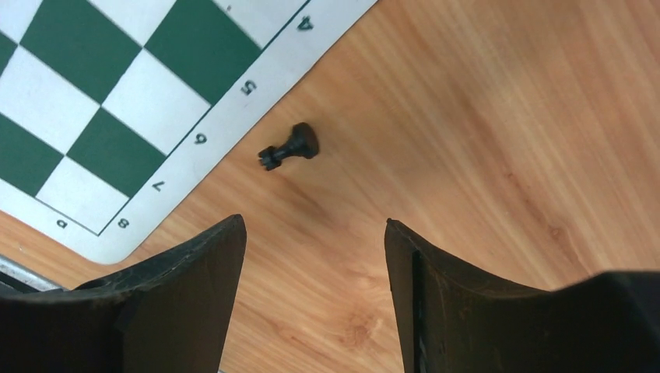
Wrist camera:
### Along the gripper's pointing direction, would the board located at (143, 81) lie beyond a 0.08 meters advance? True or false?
False.

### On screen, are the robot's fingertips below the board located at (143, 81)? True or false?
True.

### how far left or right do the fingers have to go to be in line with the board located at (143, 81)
Left: 7.7 centimeters.

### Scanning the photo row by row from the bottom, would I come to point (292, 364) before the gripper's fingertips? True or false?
True.

